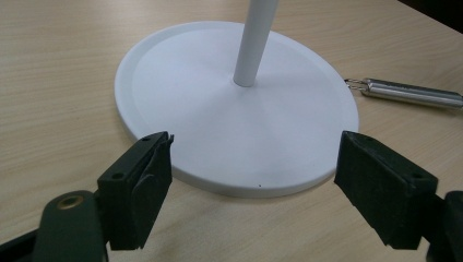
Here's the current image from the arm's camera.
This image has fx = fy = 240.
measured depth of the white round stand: 0.176 m
